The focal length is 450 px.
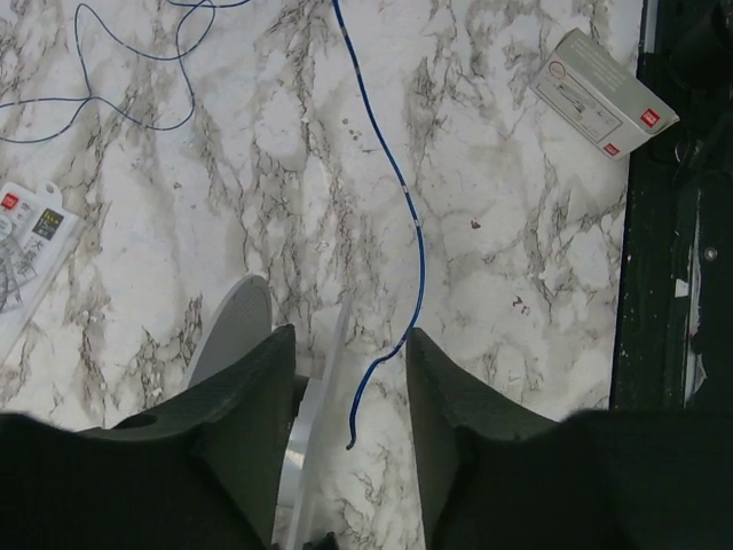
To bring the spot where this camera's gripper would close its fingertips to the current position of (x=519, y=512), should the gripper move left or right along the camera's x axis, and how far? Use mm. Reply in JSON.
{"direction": "right", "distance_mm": 21}

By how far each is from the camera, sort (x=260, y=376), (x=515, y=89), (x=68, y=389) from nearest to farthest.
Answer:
(x=260, y=376)
(x=68, y=389)
(x=515, y=89)

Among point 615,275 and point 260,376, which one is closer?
point 260,376

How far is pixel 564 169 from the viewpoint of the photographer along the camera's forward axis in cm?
42.4

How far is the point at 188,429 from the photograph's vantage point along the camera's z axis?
6.9 centimetres

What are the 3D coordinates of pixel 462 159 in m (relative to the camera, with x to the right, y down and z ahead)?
(0.086, -0.114, 0.422)

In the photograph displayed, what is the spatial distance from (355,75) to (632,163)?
0.916ft

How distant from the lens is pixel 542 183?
16.61 inches

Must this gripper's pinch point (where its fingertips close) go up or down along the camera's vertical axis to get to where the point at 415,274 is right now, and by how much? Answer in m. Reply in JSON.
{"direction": "up", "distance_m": 0.024}

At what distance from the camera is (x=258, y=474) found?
0.308ft

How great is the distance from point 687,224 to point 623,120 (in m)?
0.12

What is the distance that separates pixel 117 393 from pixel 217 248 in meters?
0.15

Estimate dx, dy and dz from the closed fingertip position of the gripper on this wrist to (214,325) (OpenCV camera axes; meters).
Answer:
(-0.073, 0.005, 0.081)

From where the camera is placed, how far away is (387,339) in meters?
0.40

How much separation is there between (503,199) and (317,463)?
0.950 ft

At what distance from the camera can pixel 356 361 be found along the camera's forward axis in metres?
0.40

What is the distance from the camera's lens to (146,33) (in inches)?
16.89

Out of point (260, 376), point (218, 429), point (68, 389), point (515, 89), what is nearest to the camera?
point (218, 429)

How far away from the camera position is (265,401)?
10.0 cm

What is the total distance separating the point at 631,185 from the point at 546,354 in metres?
0.18

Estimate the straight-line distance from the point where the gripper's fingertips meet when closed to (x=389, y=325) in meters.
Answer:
0.26

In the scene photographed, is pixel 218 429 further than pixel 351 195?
No

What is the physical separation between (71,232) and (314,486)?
31.3 cm

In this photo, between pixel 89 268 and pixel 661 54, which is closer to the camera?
pixel 89 268

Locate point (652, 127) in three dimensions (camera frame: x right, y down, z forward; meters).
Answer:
(0.237, -0.128, 0.373)

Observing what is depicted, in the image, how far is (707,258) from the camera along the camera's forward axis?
414mm

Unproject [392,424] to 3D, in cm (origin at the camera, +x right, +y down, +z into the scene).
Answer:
(1.9, 12.6, 39.3)
